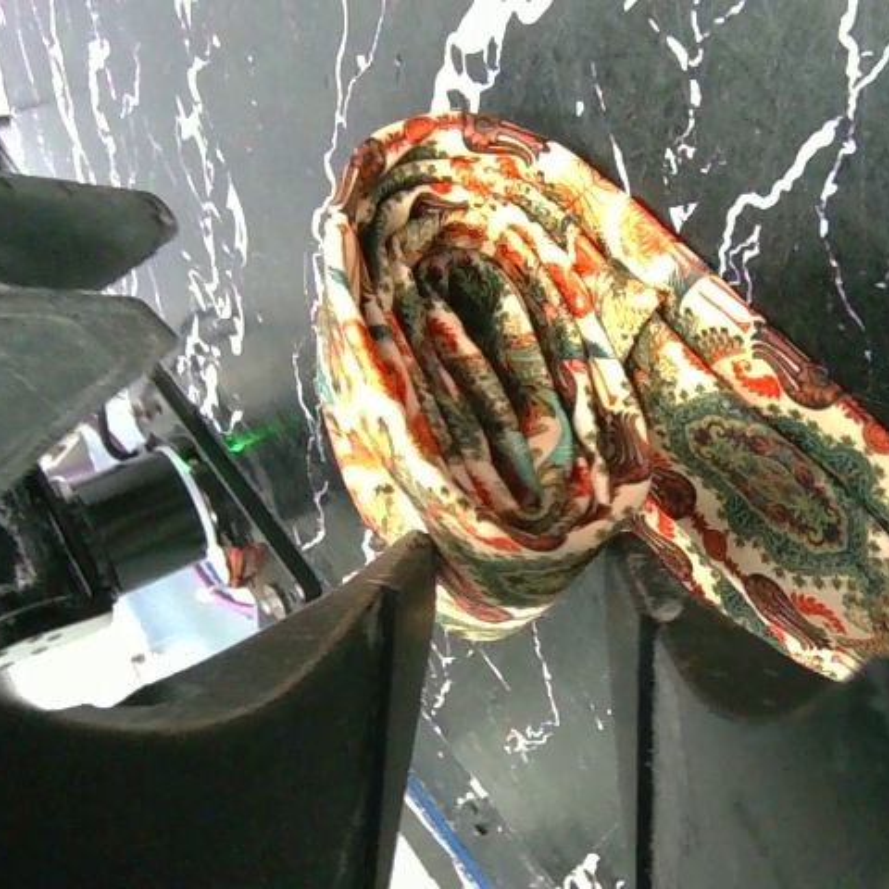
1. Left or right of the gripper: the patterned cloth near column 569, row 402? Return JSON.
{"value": "right"}
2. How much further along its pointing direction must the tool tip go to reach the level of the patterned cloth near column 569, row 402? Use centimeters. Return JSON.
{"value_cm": 1.8}
